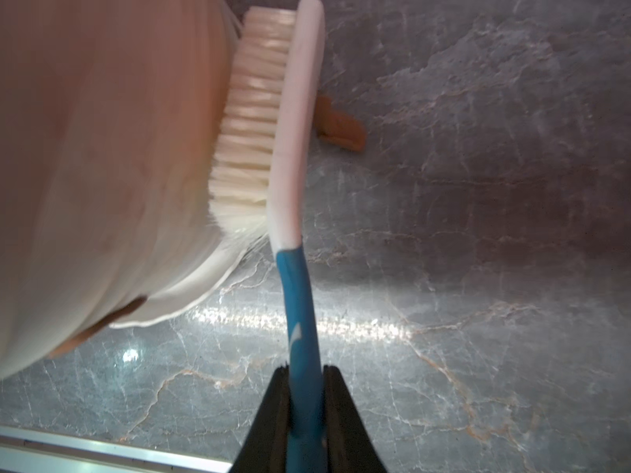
Depth reading at point 607,449? Use meters. 0.172 m.
Checking: how far is point 322,178 from my camera right now? Use meters. 0.172 m.
What's the depth of point 422,71 in this frame? Use meters. 0.162 m.
